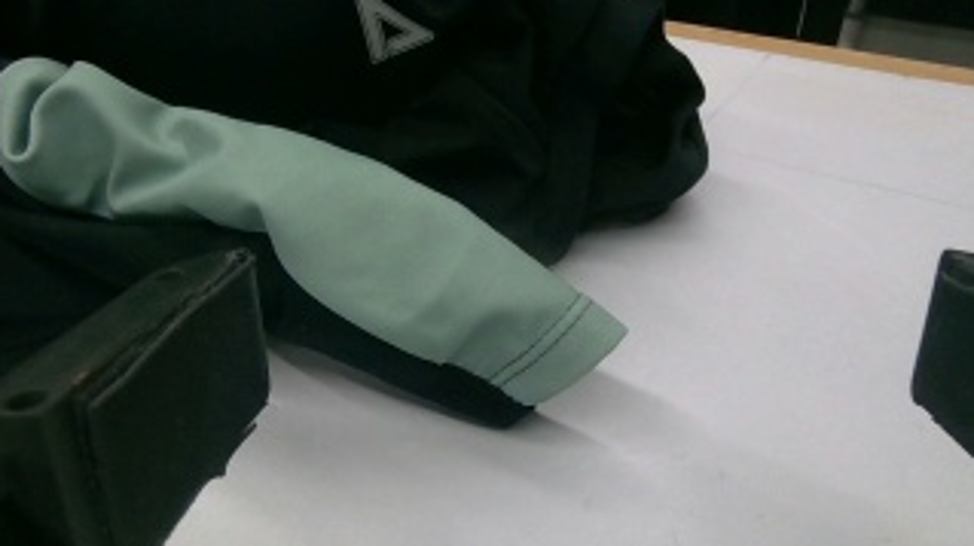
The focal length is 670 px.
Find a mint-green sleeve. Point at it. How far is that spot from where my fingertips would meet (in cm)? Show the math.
Where the fingertips would meet: at (585, 288), depth ~ 11.2 cm
Mint-green sleeve: at (331, 230), depth ~ 16.7 cm
Ahead = object depth - fingertip depth = 16.7 - 11.2 = 5.5 cm
Right of the fingertips ~ -5.9 cm
Down from the fingertips ~ -1.1 cm
Straight-line distance = sqrt(ahead**2 + right**2 + down**2) = sqrt(5.5**2 + (-5.9)**2 + (-1.1)**2) = 8.1 cm
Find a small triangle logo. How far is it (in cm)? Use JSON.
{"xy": [389, 28], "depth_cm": 20.4}
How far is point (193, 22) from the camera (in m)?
0.202
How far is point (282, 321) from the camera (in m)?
0.186
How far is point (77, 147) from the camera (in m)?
0.173
